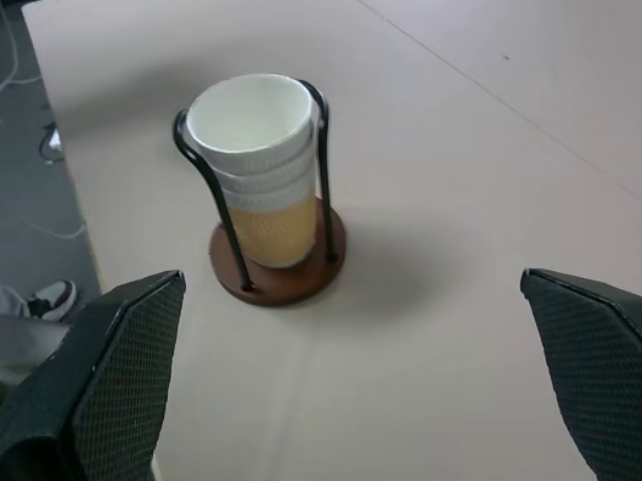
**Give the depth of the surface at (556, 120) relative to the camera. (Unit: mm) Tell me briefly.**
Relative to the camera, the surface at (556, 120) sits at a depth of 438 mm.

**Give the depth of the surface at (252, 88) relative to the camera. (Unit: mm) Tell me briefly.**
Relative to the camera, the surface at (252, 88) sits at a depth of 274 mm.

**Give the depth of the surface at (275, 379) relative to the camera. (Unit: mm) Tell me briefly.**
Relative to the camera, the surface at (275, 379) sits at a depth of 302 mm.

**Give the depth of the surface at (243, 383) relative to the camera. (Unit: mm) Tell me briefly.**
Relative to the camera, the surface at (243, 383) sits at a depth of 302 mm.

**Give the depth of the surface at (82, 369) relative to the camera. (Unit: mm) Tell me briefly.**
Relative to the camera, the surface at (82, 369) sits at a depth of 62 mm.

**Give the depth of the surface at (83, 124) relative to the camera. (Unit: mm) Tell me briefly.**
Relative to the camera, the surface at (83, 124) sits at a depth of 493 mm.

